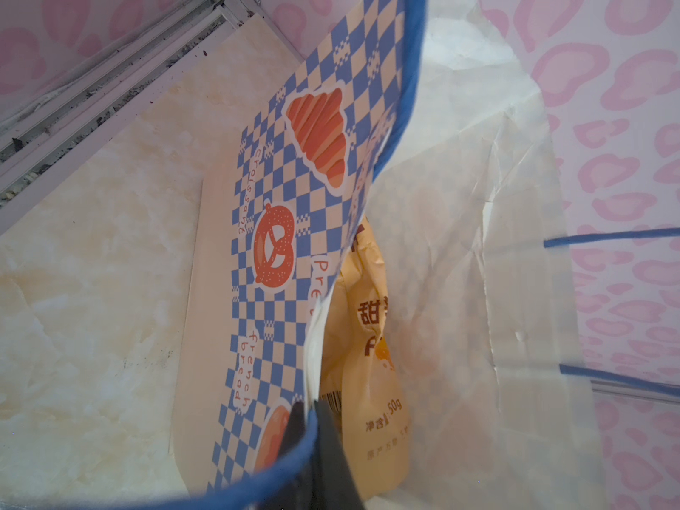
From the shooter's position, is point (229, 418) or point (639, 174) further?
point (639, 174)

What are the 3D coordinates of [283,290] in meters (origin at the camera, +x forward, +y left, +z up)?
(0.143, 0.030, -0.017)

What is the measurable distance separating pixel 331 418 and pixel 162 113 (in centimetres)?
35.8

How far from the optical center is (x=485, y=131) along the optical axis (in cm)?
24.3

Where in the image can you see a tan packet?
[369, 353]

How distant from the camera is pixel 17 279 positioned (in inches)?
8.31

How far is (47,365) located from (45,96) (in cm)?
26.7

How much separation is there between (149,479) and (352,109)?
335mm

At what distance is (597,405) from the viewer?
0.85m

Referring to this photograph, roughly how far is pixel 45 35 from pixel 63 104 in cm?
6.2

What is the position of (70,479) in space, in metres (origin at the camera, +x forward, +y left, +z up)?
(0.213, 0.225, -0.176)

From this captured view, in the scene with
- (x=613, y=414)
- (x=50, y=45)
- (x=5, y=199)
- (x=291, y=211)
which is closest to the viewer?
(x=291, y=211)

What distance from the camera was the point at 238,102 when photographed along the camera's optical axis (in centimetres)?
36.8

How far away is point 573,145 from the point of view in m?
0.44

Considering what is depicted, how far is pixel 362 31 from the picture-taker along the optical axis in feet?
0.39

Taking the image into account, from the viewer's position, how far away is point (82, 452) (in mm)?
220

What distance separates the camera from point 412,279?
0.955ft

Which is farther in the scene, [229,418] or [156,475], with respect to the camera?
[156,475]
